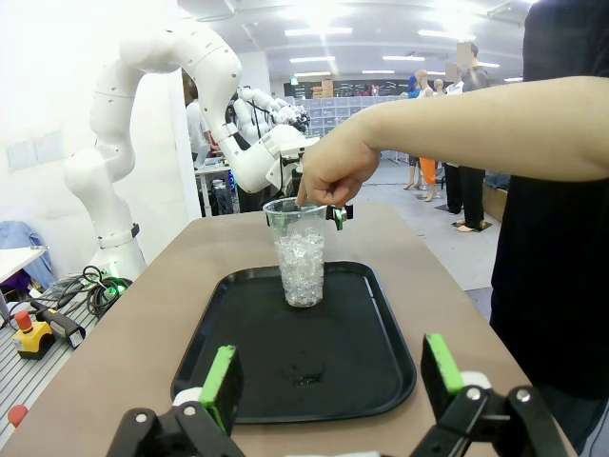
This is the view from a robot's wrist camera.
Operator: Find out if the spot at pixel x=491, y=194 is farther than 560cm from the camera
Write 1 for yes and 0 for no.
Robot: 0
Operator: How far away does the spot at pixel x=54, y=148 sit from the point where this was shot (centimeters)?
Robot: 181.5cm.
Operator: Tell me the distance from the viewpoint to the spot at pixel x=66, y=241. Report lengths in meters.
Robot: 2.066m from the camera.
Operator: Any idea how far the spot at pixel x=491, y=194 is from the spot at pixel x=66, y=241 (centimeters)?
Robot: I get 409.5cm.
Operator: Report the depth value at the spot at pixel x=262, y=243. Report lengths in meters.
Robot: It's roughly 0.748m from the lens.
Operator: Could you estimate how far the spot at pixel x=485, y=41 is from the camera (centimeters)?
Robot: About 467.0cm from the camera.
